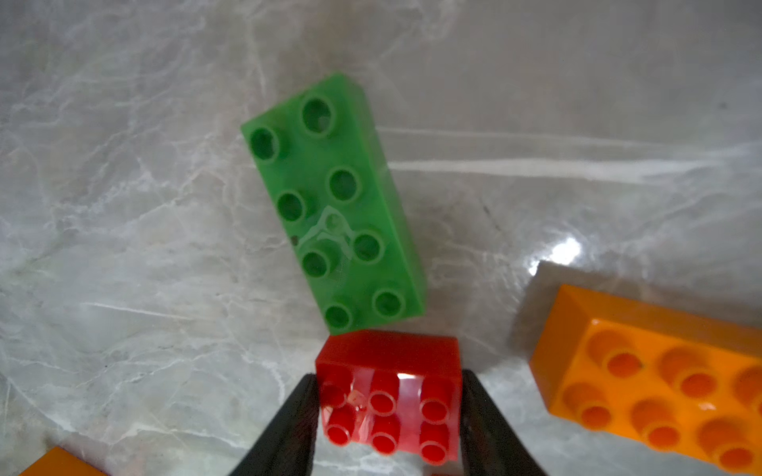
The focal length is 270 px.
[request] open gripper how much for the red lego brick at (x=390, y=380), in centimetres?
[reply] roughly 4.7 centimetres
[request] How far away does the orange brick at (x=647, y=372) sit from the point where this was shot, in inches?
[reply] roughly 2.8 inches
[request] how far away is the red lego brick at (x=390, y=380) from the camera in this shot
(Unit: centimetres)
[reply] roughly 8.7 centimetres
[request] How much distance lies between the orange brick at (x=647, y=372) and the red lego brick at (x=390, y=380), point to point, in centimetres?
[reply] roughly 7.0 centimetres
